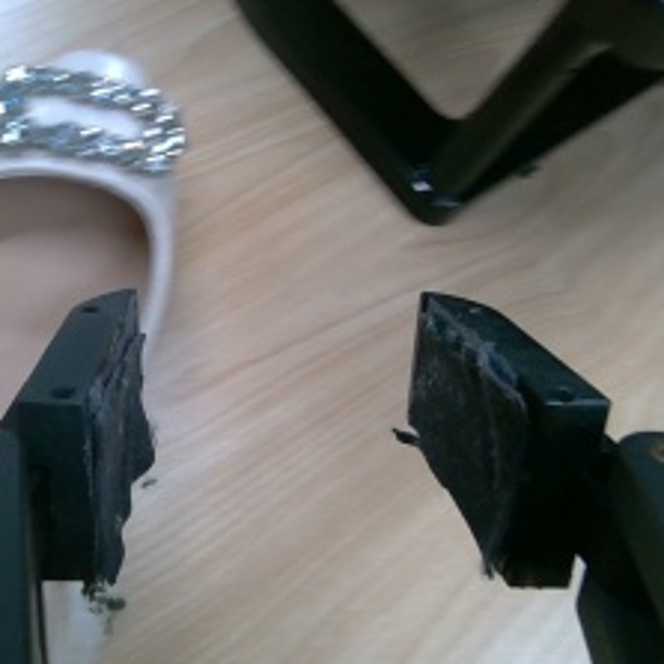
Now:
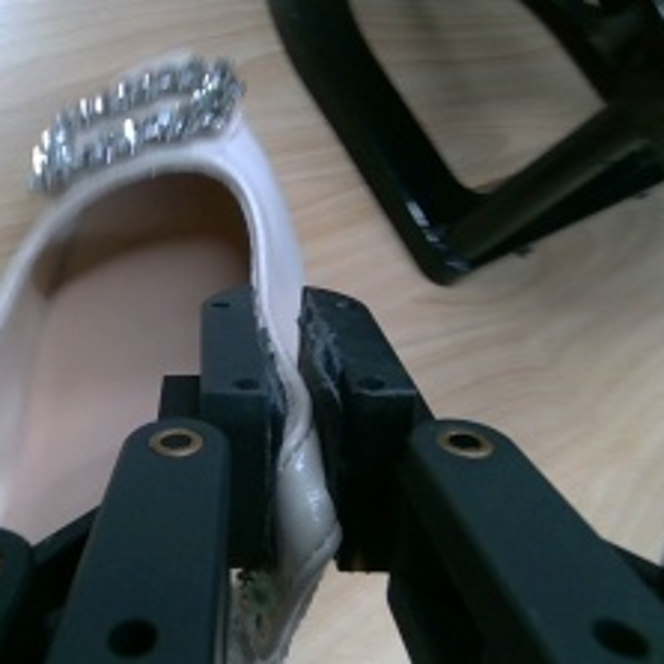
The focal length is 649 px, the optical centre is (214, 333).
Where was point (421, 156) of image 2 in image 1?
[395, 95]
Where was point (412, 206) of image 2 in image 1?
[391, 151]
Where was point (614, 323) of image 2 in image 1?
[643, 228]
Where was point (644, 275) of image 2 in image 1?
out of view
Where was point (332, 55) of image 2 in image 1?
[288, 10]
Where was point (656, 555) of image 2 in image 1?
out of view
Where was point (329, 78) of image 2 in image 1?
[287, 36]
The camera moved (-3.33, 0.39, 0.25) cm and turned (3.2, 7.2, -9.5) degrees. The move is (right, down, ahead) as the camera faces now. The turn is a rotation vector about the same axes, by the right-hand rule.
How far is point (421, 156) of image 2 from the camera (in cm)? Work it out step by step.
In image 1: (395, 95)
Lens distortion: small
With the camera's turn undone = (395, 95) rotated by (-3.2, -7.2, 9.5) degrees = (339, 166)
Disparity in x = 339 - 421 = -82 px
Pixels from centre = 339 - 214 = 125 px
Depth = (focal length * move right - pixels from centre * move ahead) / disparity = (649 * (-3.33) - 125 * 0.25) / (-82) = (-2161.17 - 31.25) / (-82) = -2192.42 / (-82) = 26.7 cm
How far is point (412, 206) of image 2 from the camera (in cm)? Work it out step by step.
In image 1: (391, 151)
Lens distortion: small
With the camera's turn undone = (391, 151) rotated by (-3.2, -7.2, 9.5) degrees = (328, 218)
Disparity in x = 328 - 412 = -84 px
Pixels from centre = 328 - 214 = 114 px
Depth = (focal length * move right - pixels from centre * move ahead) / disparity = (649 * (-3.33) - 114 * 0.25) / (-84) = (-2161.17 - 28.5) / (-84) = -2189.67 / (-84) = 26.1 cm
